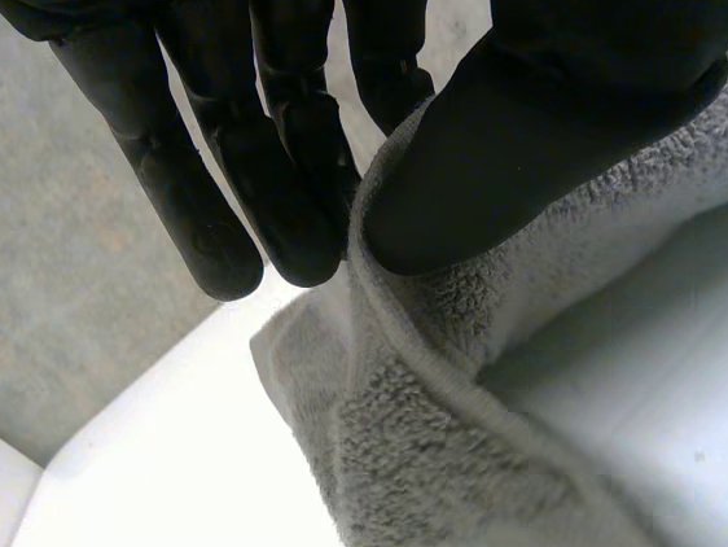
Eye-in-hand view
**What's the range from the camera to the point at 566,401? In centimetres, please. Format: JSON**
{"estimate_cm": 18.8}

**What's the range from the camera to the point at 36,450? In centimetres, please. Format: JSON**
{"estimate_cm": 60.9}

**Estimate how far from the lens the point at 122,456 is. In centimetres, please. Format: JSON**
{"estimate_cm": 46.6}

**What's the depth to the point at 102,300? In centimetres, please. Format: JSON**
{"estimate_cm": 61.0}

**distance the point at 122,456 and the point at 566,401
In centimetres, please. Format: JSON**
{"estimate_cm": 42.9}

